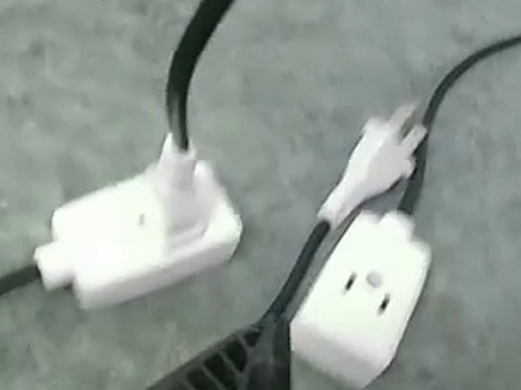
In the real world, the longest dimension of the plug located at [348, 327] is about 5.9 cm.
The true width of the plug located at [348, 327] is 3.0 cm.
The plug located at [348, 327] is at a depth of 22.5 cm.
